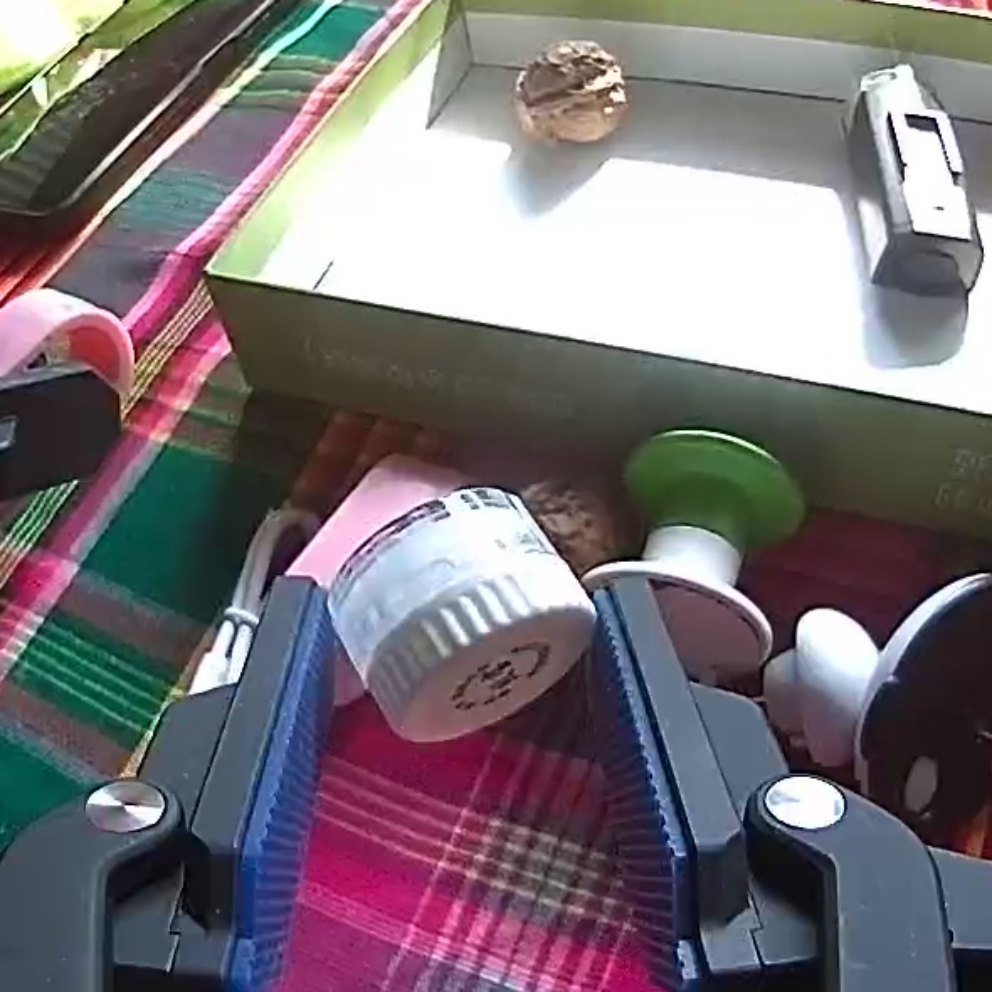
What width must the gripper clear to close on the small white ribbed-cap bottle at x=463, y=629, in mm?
Just about 26 millimeters.
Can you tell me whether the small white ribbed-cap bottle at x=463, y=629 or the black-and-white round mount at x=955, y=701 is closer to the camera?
The small white ribbed-cap bottle is closer to the camera.
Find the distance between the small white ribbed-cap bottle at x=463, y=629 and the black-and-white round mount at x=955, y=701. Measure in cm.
Looks like 8.5 centimeters.
